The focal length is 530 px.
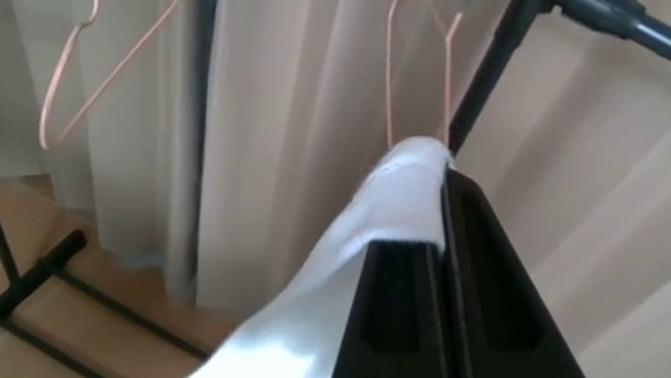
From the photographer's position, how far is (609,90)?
1.990 feet

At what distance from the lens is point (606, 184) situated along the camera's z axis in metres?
0.652

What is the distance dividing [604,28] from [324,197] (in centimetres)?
66.1

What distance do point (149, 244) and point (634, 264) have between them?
113.8 centimetres

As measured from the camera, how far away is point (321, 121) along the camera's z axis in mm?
809

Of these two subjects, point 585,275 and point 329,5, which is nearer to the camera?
point 329,5

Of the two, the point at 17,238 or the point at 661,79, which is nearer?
the point at 661,79

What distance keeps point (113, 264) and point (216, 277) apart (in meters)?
0.353

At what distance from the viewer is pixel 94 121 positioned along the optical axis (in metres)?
1.089

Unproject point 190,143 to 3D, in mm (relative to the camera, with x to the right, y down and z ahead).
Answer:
(-259, -81, 1001)

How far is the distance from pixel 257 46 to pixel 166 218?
55.5 centimetres

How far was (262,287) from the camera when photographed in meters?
1.274

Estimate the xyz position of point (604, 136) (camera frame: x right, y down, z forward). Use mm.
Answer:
(331, -65, 631)

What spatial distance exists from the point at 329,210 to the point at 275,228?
0.524 feet

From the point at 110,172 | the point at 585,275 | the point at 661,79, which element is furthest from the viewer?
the point at 110,172

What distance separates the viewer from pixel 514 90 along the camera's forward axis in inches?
26.51

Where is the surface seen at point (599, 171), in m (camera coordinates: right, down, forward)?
(0.336, -0.023, 0.652)

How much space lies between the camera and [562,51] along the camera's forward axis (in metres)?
0.623

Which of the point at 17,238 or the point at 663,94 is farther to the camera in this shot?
the point at 17,238

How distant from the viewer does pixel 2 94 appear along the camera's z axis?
1289mm

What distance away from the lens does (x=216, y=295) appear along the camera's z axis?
1346mm

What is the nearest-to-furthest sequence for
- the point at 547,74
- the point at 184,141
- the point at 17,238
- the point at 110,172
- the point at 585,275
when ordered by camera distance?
1. the point at 547,74
2. the point at 585,275
3. the point at 184,141
4. the point at 110,172
5. the point at 17,238

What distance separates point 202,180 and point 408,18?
59.2 centimetres
